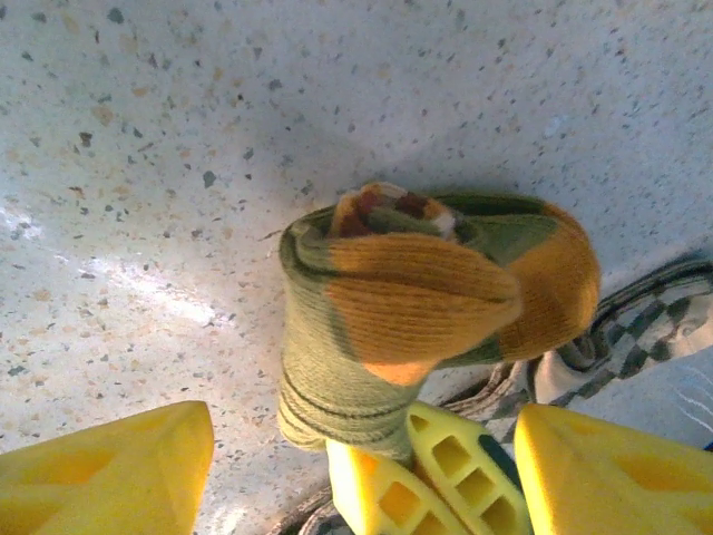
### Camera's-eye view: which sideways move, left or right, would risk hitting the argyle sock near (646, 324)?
Right

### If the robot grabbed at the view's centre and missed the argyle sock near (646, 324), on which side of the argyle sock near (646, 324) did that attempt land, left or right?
Left

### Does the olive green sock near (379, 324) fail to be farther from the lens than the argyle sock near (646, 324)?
Yes

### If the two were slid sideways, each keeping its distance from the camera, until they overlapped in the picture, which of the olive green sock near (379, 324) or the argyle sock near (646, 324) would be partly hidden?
The argyle sock

